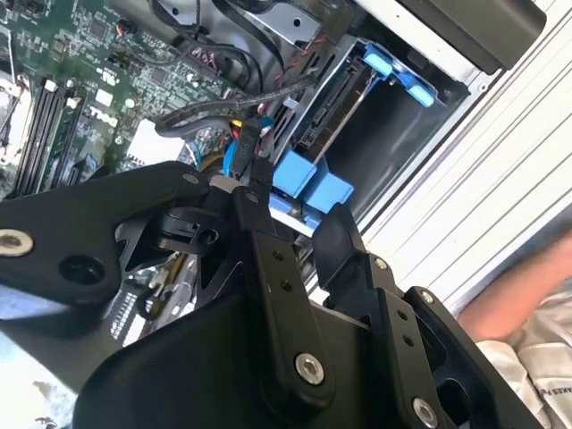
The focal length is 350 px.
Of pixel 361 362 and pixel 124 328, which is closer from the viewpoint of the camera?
pixel 361 362

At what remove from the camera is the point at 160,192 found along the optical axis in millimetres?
94

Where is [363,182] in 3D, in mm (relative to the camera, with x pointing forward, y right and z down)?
(259, 57, -23)

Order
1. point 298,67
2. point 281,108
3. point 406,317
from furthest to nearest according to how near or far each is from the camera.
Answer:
1. point 281,108
2. point 298,67
3. point 406,317

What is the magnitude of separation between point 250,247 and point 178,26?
10.99 inches

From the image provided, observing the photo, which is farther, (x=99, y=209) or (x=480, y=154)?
(x=480, y=154)

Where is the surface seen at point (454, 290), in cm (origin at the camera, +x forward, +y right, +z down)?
(49.2, 23.7, 10.6)

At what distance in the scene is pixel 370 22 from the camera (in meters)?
0.19

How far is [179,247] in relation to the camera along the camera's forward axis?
4.03 inches

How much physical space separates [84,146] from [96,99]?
0.05 metres

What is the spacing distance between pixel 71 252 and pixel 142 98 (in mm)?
302

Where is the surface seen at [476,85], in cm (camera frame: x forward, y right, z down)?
(18.7, 10.2, -6.9)

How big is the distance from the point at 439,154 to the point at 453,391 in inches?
13.33

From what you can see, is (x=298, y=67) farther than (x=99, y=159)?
No

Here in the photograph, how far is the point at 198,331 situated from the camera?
0.07 metres

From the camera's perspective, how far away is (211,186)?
0.11 m

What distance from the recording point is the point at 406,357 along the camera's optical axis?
79 millimetres

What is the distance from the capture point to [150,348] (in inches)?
2.41

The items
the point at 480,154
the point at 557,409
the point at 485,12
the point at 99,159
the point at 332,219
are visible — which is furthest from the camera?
the point at 557,409

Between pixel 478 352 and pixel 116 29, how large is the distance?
1.127ft

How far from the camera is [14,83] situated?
0.31 m

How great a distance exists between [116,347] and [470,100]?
20.2 cm

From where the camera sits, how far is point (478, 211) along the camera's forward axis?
0.42 m
